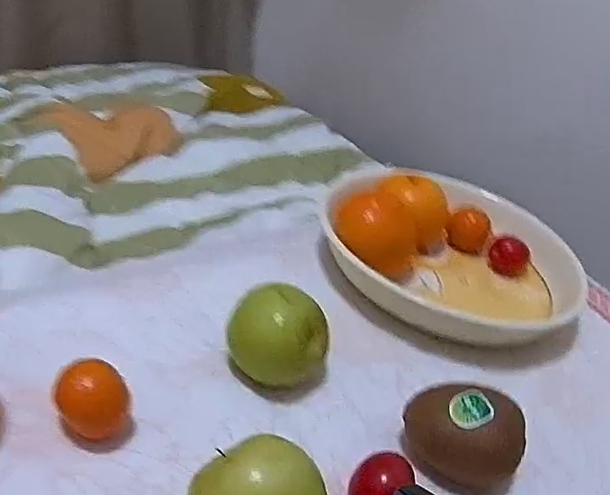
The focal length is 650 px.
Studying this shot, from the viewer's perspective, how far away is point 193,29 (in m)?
1.574

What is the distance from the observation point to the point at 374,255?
1.344 ft

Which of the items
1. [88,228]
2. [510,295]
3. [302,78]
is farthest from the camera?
[302,78]

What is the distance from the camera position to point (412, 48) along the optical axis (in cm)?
116.2

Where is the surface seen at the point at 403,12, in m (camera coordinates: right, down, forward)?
(0.194, -0.438, 1.154)

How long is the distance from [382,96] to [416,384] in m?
0.968

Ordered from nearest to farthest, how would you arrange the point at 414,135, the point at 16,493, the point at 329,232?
the point at 16,493 → the point at 329,232 → the point at 414,135

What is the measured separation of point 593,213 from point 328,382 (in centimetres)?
75.1

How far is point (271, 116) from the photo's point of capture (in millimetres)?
1155

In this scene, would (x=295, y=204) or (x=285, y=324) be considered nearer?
(x=285, y=324)

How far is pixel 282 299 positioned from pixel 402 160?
96.7 centimetres

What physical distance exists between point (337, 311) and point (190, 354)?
10.2 centimetres

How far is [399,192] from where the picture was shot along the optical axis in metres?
0.461

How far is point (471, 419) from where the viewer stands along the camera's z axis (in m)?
0.288

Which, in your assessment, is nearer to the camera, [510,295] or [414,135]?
[510,295]

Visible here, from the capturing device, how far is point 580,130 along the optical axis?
931 mm

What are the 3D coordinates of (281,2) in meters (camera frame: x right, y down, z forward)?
(-0.034, -0.561, 1.417)

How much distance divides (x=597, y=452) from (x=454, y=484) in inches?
4.14

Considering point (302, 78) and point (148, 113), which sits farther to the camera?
point (302, 78)

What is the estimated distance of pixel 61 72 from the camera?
125.7 centimetres

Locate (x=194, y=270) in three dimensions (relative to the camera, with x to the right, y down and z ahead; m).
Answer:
(-0.071, 0.015, 0.416)

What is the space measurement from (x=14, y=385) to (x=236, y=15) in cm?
135.2

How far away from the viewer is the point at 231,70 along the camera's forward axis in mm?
1564
